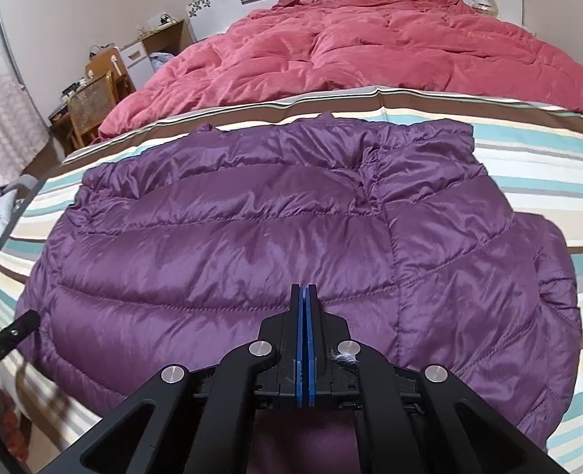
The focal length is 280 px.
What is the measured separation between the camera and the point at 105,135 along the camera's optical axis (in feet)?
2.290

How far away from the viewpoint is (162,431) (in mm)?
45

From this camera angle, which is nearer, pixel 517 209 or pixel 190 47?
pixel 517 209

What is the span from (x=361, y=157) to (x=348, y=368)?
17.0 centimetres

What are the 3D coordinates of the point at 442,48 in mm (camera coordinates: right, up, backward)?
(397, 498, -532)

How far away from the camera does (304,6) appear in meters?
1.403

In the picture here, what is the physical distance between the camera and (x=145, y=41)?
1685 millimetres

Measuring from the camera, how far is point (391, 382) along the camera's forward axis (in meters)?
0.062

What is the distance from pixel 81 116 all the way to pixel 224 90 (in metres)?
1.299

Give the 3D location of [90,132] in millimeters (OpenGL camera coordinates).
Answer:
(-1224, 610, -1269)

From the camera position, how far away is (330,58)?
54.5 cm

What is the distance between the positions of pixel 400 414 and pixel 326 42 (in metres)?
0.812

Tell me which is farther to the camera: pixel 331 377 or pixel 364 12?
pixel 364 12

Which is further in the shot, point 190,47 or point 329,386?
point 190,47

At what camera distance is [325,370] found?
0.238 feet

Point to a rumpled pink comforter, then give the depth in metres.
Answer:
(371, 44), 0.570 metres

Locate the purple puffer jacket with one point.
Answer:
[284,239]

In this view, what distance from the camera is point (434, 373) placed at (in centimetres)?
6.3

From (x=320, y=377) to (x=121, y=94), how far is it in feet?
7.264
